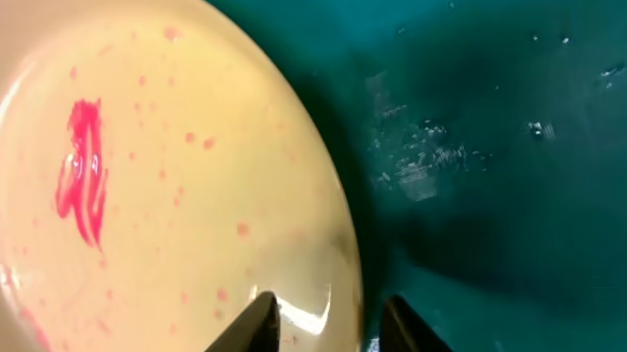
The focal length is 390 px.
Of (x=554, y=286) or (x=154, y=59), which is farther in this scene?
(x=154, y=59)

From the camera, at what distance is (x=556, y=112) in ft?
0.303

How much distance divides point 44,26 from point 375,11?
0.114m

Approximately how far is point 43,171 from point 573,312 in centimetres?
18.5

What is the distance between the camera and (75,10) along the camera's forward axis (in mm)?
128

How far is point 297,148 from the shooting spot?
0.361 feet

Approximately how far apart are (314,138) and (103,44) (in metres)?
0.081

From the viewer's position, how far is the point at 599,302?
0.311 feet

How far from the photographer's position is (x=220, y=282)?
12.5cm

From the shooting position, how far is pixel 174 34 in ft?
0.388

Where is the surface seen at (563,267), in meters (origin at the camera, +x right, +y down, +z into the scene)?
(0.065, 0.024, 0.097)

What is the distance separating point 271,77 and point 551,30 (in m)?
0.073

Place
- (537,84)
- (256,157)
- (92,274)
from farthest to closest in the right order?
(92,274) > (256,157) > (537,84)

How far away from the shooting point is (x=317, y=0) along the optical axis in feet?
0.362

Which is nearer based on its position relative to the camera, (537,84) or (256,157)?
(537,84)

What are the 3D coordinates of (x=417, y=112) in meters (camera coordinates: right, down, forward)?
(0.029, -0.017, 0.105)

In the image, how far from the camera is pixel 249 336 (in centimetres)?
7.1

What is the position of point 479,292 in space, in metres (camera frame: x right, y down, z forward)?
(0.047, 0.033, 0.105)

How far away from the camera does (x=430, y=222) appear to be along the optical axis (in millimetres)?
108

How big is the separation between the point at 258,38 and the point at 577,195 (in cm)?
9.9

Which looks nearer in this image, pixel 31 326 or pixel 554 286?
pixel 554 286

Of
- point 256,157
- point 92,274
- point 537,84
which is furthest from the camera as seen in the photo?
point 92,274
